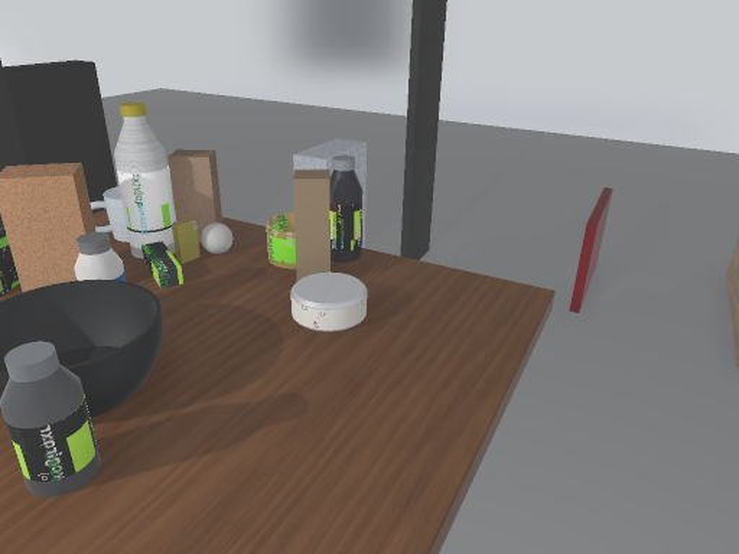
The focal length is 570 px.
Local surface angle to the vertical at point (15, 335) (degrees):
17
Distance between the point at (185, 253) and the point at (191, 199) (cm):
8.4
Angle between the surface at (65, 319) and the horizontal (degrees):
71
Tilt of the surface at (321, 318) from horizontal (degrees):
90
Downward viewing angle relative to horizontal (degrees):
26
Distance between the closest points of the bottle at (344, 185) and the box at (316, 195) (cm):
3.4
